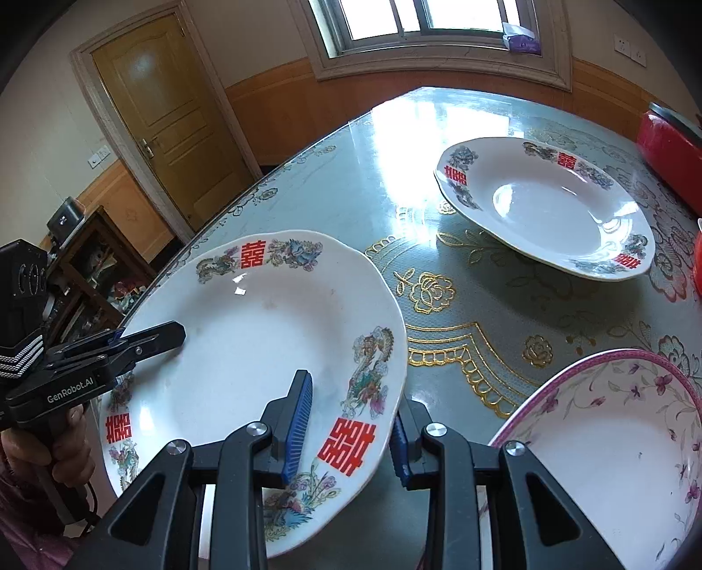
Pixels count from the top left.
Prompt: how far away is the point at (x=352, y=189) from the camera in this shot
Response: Roughly 26.7 centimetres.

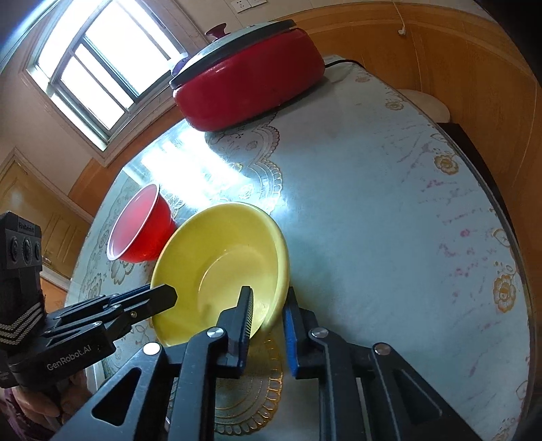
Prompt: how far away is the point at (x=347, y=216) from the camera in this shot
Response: Roughly 15.9 centimetres.

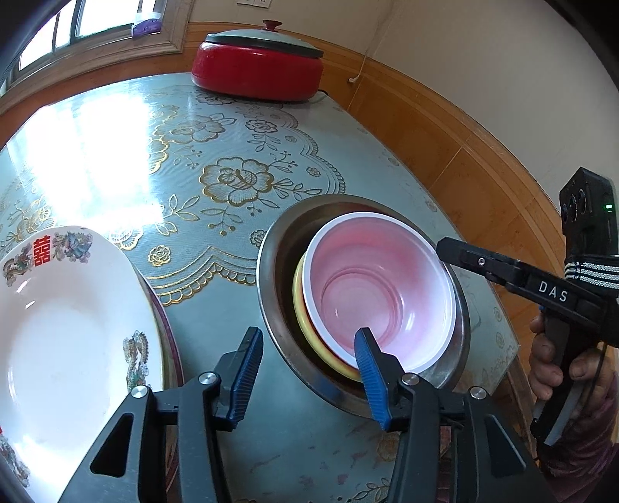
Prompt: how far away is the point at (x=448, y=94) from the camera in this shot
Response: Roughly 76.4 centimetres.

